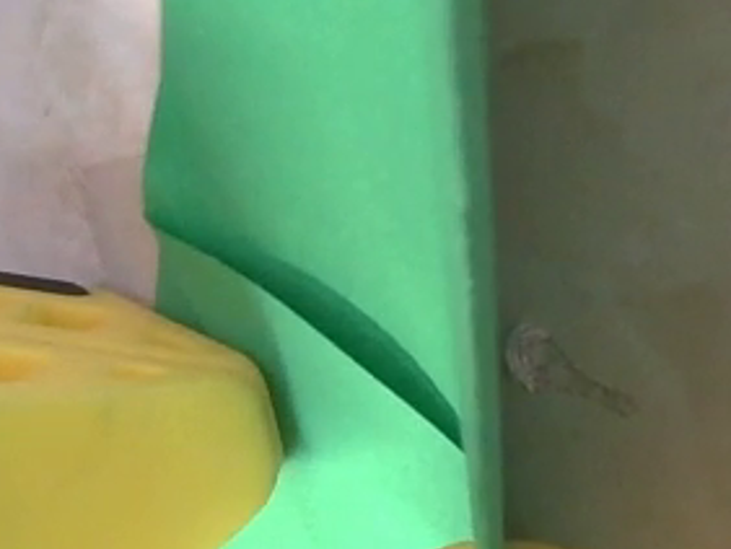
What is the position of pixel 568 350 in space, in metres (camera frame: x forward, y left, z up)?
(0.093, -0.019, -0.007)

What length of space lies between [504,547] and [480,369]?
1.7 centimetres

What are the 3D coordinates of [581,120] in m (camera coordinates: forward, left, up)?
(0.085, -0.018, 0.013)

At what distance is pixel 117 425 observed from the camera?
4.11 inches

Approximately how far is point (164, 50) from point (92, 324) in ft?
0.114

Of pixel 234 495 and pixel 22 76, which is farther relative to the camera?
pixel 22 76

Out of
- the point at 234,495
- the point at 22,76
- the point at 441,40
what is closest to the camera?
the point at 441,40

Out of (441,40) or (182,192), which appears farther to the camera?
(182,192)

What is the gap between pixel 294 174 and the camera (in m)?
0.111

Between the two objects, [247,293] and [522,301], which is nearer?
[522,301]

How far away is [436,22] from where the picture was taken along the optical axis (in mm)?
91

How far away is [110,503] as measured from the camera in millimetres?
104

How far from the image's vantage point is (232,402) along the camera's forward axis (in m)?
0.115

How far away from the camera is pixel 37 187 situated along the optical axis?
0.159 m

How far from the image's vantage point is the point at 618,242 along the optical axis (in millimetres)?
86

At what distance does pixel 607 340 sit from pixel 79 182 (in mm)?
88

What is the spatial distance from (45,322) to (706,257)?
0.270ft

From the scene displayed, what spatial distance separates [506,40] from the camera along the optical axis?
3.47 inches

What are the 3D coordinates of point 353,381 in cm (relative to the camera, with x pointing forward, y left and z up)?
(11.3, 0.1, -1.2)

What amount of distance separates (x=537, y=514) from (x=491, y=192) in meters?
0.033

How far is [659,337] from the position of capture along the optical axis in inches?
3.36

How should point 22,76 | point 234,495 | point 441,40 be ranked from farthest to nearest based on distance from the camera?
point 22,76, point 234,495, point 441,40

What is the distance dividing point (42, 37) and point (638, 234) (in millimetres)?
96
